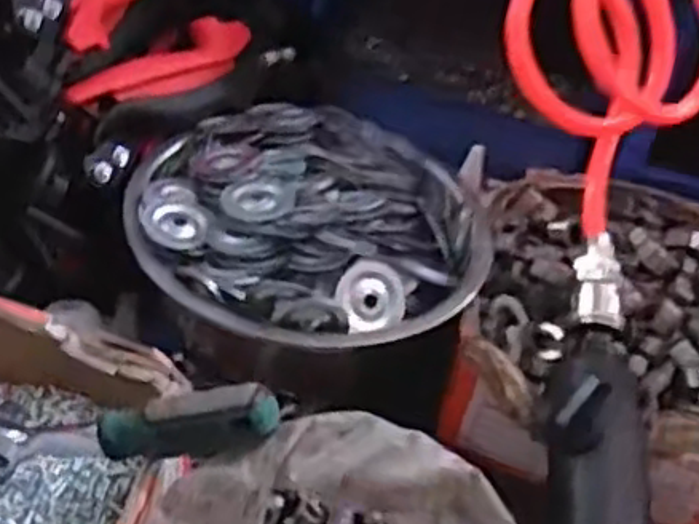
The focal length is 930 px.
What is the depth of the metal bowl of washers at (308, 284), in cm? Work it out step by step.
Endpoints: (128, 181), (467, 308)
True size ≈ 19.2 cm
Size in the image = √((467 - 128)² + (308 - 181)²) = 362 px
Depth = focal length × true size / size in the image = 930 × 19.2 / 362 = 49.3 cm
